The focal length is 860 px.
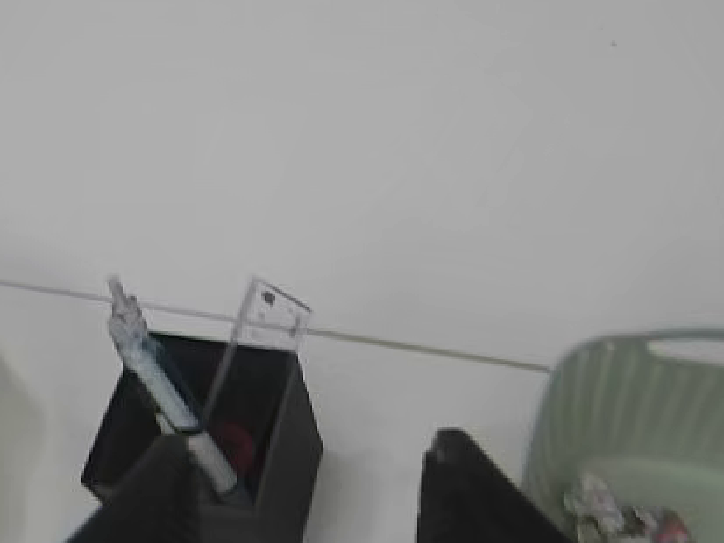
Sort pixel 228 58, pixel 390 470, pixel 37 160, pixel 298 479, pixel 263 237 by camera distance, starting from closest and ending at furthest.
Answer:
pixel 298 479 < pixel 390 470 < pixel 263 237 < pixel 37 160 < pixel 228 58

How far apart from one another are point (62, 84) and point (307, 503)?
38.0 cm

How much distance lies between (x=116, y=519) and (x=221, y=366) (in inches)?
11.13

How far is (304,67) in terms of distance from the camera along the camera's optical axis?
61.7 cm

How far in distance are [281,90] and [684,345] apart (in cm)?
31.9

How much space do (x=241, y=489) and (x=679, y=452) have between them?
8.40 inches

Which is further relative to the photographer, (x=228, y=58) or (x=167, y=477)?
(x=228, y=58)

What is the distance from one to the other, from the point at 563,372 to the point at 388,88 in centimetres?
29.6

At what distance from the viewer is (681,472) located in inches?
16.73

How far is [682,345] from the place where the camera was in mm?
443

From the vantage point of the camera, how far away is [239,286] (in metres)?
0.513

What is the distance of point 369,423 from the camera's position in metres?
0.454

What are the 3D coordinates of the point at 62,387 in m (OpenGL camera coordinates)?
(-0.170, -0.066, -0.481)

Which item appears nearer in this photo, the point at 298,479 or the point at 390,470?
the point at 298,479

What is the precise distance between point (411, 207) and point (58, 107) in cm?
27.3

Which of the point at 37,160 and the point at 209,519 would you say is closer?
the point at 209,519

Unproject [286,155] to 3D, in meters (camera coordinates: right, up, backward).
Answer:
(-0.050, 0.078, -0.571)

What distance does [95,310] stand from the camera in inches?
20.06

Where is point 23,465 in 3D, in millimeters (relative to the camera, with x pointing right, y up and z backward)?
(-182, -105, -456)

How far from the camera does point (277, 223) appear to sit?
53.8cm

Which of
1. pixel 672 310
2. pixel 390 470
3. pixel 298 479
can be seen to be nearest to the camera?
pixel 298 479

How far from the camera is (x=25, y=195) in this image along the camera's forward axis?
0.568 meters

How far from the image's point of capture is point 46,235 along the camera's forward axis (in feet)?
1.792
